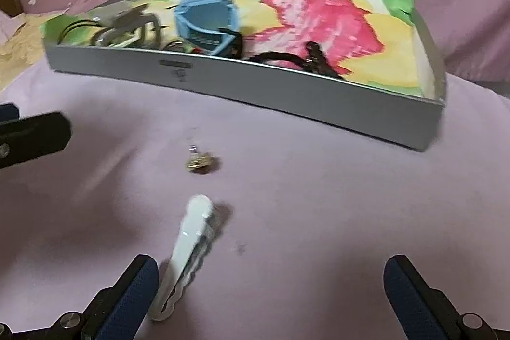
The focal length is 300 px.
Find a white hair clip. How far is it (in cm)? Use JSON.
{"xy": [187, 252], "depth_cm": 12.0}
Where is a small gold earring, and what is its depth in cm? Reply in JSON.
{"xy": [200, 161], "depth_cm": 15.1}
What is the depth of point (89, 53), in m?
0.190
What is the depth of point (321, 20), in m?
0.288
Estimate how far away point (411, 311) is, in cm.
8.1
